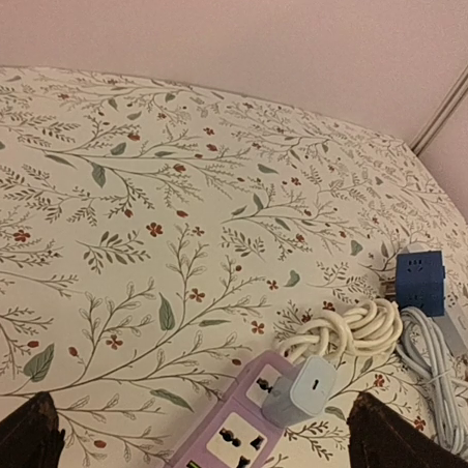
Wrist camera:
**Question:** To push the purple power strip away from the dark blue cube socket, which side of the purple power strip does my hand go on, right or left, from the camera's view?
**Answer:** right

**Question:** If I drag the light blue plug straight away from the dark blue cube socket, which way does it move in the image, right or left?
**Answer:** left

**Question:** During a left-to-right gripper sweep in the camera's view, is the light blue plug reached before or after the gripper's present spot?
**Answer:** after

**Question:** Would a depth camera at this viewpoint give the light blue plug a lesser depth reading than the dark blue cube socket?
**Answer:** yes

